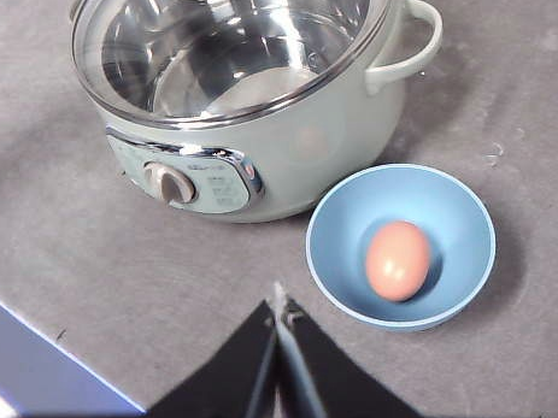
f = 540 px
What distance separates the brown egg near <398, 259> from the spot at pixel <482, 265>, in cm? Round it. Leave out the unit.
5

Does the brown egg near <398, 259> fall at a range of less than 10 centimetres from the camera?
No

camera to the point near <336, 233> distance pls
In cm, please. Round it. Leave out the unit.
39

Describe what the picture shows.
A pale green electric pot with a shiny metal inside sits on a grey surface next to a blue bowl holding an egg, with a gripper at the bottom edge.

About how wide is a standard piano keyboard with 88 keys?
A standard 88-key piano keyboard is about 1.2 metres wide.

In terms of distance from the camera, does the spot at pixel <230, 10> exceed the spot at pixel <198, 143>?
Yes

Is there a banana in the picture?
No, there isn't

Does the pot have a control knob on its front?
Yes, there is a round knob on the front of the pot.

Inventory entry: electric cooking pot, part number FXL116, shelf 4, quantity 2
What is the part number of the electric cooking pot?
FXL116

